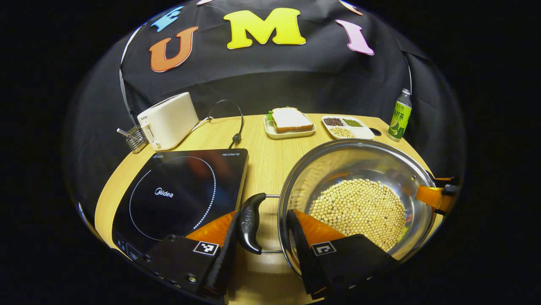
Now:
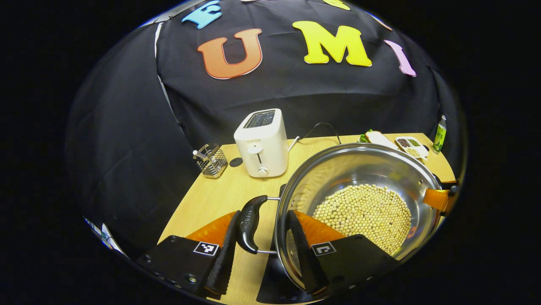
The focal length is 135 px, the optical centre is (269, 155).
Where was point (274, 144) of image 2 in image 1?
[157, 120]
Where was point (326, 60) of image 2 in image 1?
[249, 43]
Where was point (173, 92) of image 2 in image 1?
[128, 86]
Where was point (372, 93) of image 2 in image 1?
[303, 70]
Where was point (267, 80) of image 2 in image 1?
[191, 69]
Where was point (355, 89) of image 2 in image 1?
[279, 67]
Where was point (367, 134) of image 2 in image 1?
[276, 110]
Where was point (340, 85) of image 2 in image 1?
[260, 64]
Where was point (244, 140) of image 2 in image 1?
[142, 118]
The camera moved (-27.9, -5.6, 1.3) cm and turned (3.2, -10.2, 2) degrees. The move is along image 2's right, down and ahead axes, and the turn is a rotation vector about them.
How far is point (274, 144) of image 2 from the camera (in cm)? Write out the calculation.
Match in image 1: (157, 120)
Lens distortion: too large to triangulate
Estimated depth ≈ 31.9 cm
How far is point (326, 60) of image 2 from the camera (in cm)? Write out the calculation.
Match in image 1: (249, 43)
Lens distortion: too large to triangulate
Estimated depth ≈ 40.2 cm
